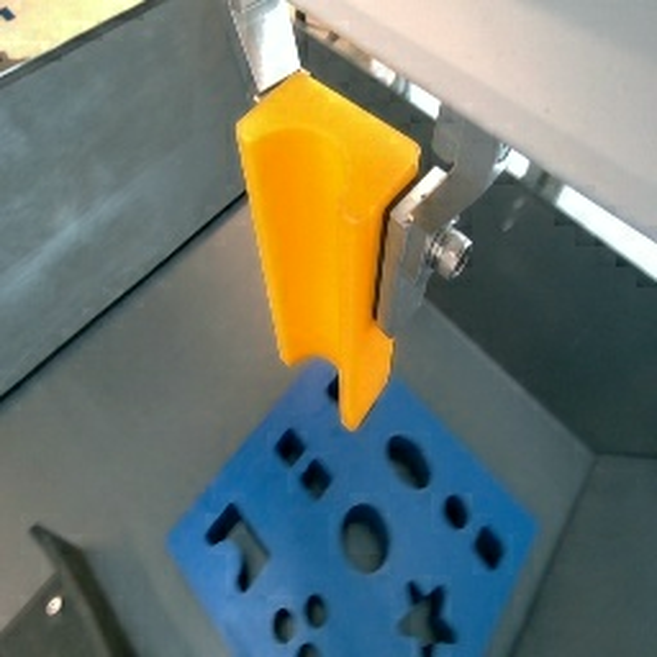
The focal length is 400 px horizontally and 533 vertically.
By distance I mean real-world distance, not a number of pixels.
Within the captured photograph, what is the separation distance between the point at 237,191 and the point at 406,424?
0.341m

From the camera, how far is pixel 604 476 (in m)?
0.402

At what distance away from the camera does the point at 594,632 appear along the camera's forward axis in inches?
12.57

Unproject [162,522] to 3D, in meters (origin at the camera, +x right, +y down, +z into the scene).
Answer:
(-0.154, 0.141, 0.387)

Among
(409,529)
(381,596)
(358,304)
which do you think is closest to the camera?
(358,304)

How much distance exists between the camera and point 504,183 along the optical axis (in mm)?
394

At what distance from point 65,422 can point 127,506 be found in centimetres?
10.6

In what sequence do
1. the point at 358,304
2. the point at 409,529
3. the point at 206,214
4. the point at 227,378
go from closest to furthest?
1. the point at 358,304
2. the point at 409,529
3. the point at 227,378
4. the point at 206,214

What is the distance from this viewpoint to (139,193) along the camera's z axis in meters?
0.497

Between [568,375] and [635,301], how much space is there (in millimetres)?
87

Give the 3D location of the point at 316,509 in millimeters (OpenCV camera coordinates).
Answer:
(-3, 118, 347)

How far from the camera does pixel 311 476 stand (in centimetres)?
37.6

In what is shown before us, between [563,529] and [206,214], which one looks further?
[206,214]

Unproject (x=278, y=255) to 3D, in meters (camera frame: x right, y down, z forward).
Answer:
(-0.016, -0.021, 0.152)

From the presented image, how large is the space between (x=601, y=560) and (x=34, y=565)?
0.515m

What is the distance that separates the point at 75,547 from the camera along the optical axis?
36.3 cm

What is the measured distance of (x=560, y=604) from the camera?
34.7 centimetres

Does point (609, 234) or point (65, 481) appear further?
point (65, 481)

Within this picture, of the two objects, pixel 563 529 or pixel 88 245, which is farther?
pixel 88 245

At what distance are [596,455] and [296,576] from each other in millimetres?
332

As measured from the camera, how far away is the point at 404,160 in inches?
4.46

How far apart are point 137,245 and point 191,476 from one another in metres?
0.231

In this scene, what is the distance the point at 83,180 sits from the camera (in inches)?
18.35
